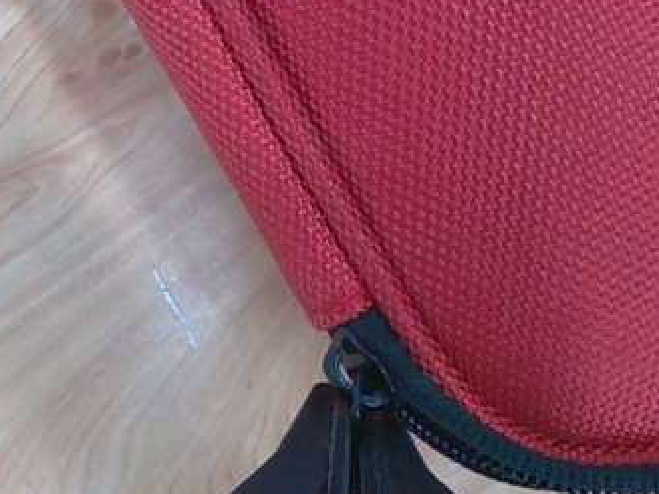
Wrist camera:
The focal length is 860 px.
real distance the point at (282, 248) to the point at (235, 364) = 0.10 m
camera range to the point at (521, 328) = 0.12 m
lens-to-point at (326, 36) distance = 0.12 m
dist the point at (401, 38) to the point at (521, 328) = 0.04 m
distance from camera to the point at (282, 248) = 0.12 m
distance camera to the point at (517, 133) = 0.11 m
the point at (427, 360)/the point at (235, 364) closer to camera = the point at (427, 360)
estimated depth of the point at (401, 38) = 0.11 m
